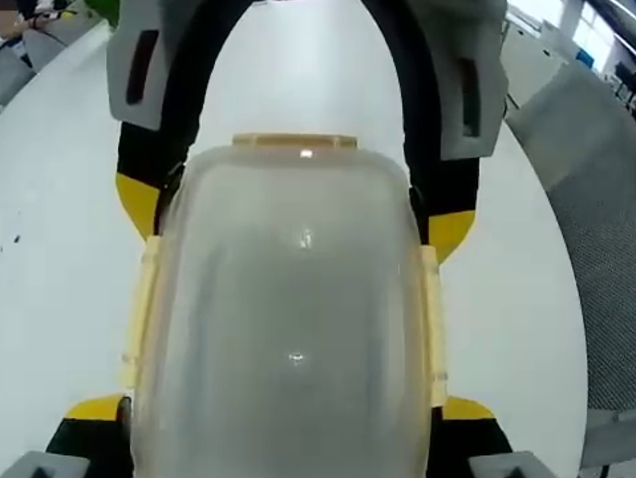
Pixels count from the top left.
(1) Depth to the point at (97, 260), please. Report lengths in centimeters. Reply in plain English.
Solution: In this image, the depth of the point at (97, 260) is roughly 17 centimeters.
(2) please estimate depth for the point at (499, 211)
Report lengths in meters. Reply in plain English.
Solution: The camera sees the point at (499, 211) at a depth of 0.22 meters.
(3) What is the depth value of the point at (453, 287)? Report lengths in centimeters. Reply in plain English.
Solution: The camera sees the point at (453, 287) at a depth of 18 centimeters.
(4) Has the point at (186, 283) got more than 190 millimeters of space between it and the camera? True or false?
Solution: false
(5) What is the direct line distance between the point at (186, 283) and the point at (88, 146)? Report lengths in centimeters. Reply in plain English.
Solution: Taking depth into account, the point at (186, 283) and the point at (88, 146) are 25 centimeters apart.
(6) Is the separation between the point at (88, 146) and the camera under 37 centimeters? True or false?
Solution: true
